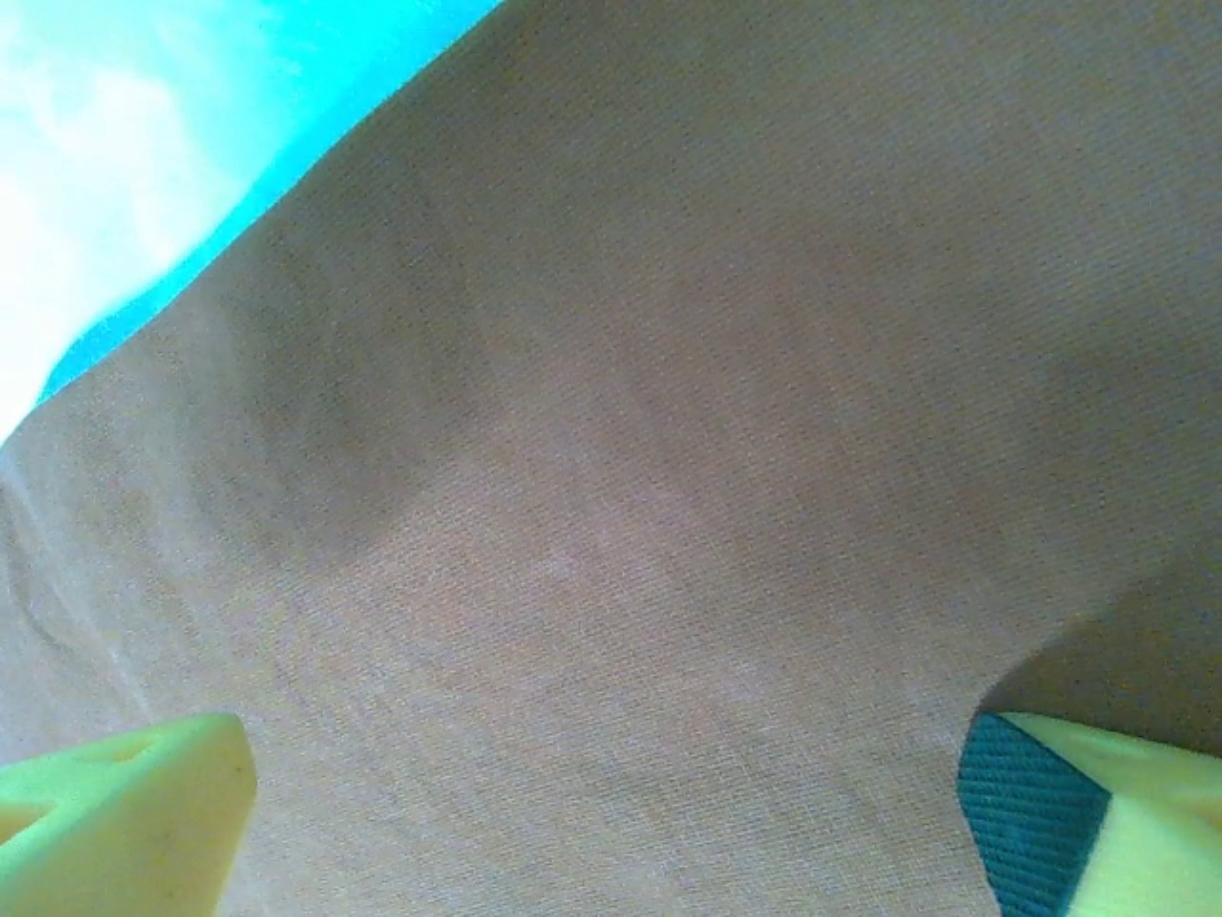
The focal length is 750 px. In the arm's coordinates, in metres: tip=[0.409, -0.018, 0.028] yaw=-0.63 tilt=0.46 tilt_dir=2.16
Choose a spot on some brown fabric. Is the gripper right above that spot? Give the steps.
Brown fabric: pixel (608, 478)
Going straight down, the gripper lands at: (670, 673)
Gap right in the image ≈ -0.010 m
Gap up in the image ≈ 0.029 m
Image right, in the arm's axes = (cos(yaw), sin(yaw)) = (cos(-0.63), sin(-0.63)) = (0.808, -0.589)
Image up, in the arm's axes = (-sin(yaw), cos(yaw)) = (0.589, 0.808)
Move = gap right × image right + gap up × image up = -0.010 × (0.808, -0.589) + 0.029 × (0.589, 0.808) = (0.009, 0.029) m
New position = tip + move = (0.409, -0.018) + (0.009, 0.029) = (0.418, 0.011) m
Length of the move = √(0.009² + 0.029²) = 0.030 m
Lined up (within 0.02 m)? 0.030 ≥ 0.02, so no
